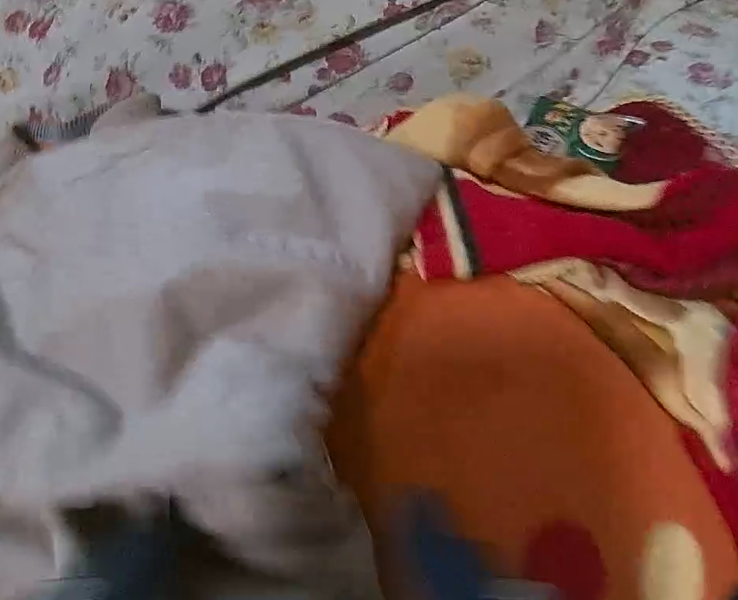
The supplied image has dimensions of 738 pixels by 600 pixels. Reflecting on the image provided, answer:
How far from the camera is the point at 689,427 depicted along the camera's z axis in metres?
0.144

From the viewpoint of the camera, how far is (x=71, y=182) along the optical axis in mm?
189

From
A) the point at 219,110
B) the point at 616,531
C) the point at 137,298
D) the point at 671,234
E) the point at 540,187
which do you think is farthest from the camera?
the point at 219,110

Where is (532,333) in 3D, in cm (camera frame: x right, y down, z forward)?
(6.2, 1.1, 17.5)

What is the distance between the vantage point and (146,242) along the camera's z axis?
159 millimetres

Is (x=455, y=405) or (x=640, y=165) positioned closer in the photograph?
(x=455, y=405)

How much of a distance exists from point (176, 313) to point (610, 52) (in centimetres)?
34.0

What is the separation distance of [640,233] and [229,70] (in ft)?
0.841

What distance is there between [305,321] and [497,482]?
0.074 meters

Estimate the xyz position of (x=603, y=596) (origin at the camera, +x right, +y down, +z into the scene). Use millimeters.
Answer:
(68, 75, 102)

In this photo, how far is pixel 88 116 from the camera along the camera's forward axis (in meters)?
0.271

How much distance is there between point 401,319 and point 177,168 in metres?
0.107

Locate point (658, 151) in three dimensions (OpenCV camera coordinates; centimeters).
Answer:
(16.3, -8.7, 22.7)

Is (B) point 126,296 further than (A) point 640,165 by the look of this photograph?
No

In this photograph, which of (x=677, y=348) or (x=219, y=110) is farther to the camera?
(x=219, y=110)

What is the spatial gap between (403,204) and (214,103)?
168mm

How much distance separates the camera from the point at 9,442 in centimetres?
10.7

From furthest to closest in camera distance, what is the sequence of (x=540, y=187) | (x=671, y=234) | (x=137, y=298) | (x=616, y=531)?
(x=540, y=187)
(x=671, y=234)
(x=137, y=298)
(x=616, y=531)

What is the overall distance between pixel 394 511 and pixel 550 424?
0.059 metres

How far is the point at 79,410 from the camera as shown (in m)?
0.114

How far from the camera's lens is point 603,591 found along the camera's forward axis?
10.3 centimetres

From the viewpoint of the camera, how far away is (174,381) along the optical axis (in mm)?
125

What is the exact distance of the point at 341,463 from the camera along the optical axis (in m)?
0.136
